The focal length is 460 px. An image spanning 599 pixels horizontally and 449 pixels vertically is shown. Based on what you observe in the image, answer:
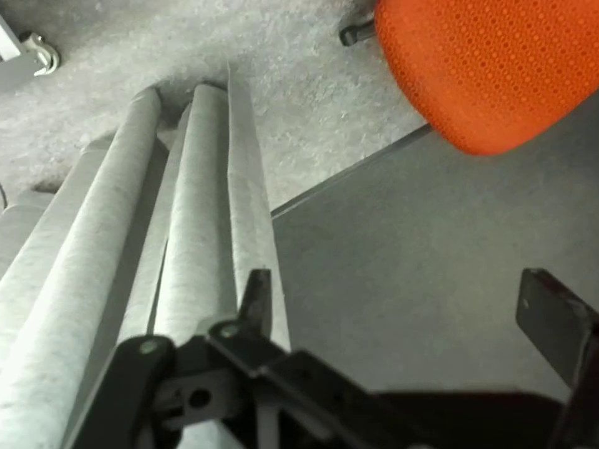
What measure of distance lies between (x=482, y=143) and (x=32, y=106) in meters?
1.227

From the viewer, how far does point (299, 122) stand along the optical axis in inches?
57.94

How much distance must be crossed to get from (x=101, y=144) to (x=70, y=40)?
28.8 cm

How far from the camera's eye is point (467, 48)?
0.905 metres

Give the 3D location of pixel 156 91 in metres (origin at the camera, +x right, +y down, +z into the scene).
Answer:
(-0.422, -0.394, 1.361)

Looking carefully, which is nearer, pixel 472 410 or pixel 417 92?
pixel 472 410

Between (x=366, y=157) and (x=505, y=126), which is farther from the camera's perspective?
(x=366, y=157)

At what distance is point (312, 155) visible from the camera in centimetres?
153.3

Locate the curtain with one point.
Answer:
[91,237]

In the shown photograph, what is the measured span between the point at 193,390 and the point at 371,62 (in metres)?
1.429

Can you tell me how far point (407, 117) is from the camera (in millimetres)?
1507

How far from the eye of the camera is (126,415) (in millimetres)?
87

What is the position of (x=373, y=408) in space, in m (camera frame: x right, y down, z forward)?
(0.013, 0.033, 0.081)

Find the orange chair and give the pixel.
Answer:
(508, 68)

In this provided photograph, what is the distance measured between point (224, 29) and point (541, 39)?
82.5 cm

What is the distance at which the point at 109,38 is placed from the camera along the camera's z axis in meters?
1.278

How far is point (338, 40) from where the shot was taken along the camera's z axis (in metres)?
1.368

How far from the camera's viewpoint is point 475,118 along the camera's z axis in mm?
977
